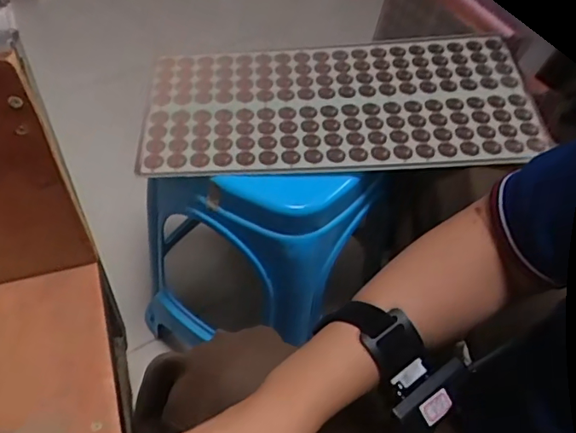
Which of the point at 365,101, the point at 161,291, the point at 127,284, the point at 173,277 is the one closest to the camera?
the point at 365,101

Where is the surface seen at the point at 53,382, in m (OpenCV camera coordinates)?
(-0.235, 0.166, 0.531)

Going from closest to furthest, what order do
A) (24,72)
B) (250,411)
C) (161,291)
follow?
(250,411) → (24,72) → (161,291)

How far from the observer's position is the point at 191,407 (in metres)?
0.451

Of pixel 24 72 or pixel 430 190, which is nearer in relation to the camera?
pixel 24 72

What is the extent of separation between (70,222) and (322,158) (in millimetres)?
293

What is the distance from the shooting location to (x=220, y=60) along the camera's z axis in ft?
2.472

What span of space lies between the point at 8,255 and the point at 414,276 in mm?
398

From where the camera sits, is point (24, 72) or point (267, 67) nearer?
point (24, 72)

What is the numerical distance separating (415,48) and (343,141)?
0.215m

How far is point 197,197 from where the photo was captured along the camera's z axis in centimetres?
65.6

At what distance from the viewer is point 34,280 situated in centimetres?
56.3

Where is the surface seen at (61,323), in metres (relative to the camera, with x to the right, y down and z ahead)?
(-0.238, 0.113, 0.558)

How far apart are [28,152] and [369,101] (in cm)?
43.0

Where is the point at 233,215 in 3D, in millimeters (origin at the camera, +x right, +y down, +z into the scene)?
(-66, -2, 631)

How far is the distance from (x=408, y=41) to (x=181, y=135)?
1.195 ft

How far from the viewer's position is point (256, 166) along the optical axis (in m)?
0.635

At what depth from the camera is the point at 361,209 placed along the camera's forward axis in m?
0.681

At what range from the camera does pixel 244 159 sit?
0.637 metres

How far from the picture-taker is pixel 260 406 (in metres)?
0.322

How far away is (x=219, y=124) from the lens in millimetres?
678

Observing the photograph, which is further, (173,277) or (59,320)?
(173,277)

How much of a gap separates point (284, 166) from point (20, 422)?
38.1 centimetres
